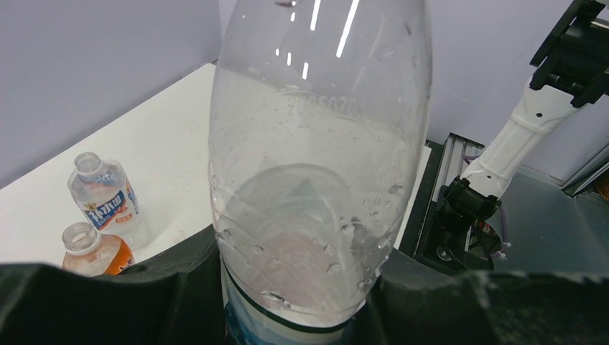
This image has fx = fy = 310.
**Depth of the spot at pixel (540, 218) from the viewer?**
Approximately 66.7 cm

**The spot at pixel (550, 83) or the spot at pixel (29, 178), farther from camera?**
The spot at pixel (29, 178)

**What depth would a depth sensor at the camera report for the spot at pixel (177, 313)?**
Approximately 6.4 cm

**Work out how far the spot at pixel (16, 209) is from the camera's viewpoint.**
Approximately 54.7 cm

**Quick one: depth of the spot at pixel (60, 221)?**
Approximately 54.1 cm

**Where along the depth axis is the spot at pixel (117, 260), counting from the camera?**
Approximately 33.3 cm

